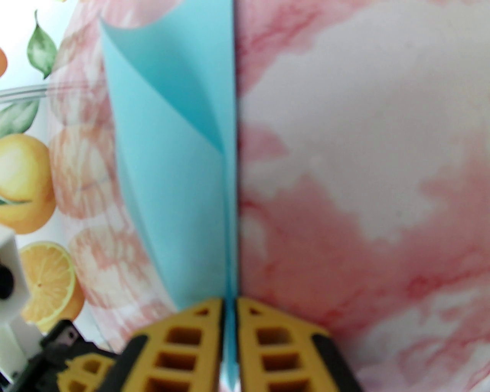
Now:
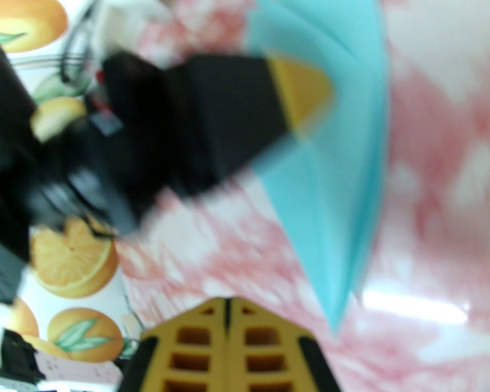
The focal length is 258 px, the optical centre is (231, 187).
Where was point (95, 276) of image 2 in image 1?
[66, 309]
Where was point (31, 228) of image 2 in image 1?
moved
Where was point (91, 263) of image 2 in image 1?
[60, 297]
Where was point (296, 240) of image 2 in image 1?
hidden
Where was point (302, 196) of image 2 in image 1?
hidden
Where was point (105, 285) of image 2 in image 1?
[76, 317]
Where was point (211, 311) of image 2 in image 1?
on the gripper
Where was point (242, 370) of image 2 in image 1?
on the gripper
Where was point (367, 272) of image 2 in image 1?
hidden
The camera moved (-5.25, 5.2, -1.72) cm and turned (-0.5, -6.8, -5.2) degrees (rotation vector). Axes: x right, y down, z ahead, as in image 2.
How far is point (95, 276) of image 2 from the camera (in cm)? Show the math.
Match in image 1: (66, 309)
Lens distortion: too large to triangulate
Depth by eye ~ 64.9 cm
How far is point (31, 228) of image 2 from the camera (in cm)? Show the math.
Match in image 1: it moved, so can't triangulate
Depth by eye ~ 11.9 cm
